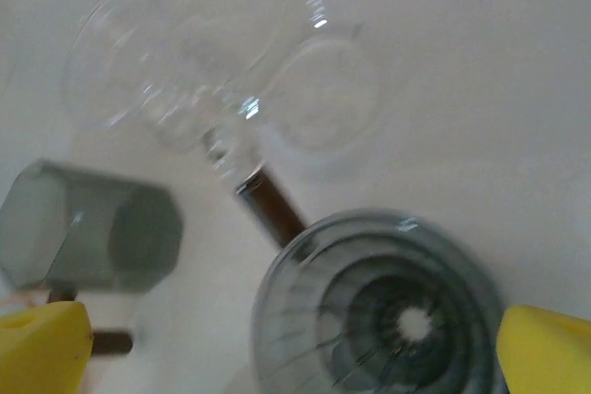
> What planar move lines the claw up with the grey dripper at (386, 328), no forward motion?
[1] left 4.8 cm, then up 9.5 cm
[2] right 4.8 cm, then down 9.5 cm
[3] right 4.8 cm, then up 9.5 cm
[4] left 4.8 cm, then down 9.5 cm
2
> Along the approach vector, what's the offset from the TCP to the grey dripper at (386, 328)?
[1] 2.2 cm
[2] 8.7 cm
[3] 4.4 cm
[4] 1.1 cm
2
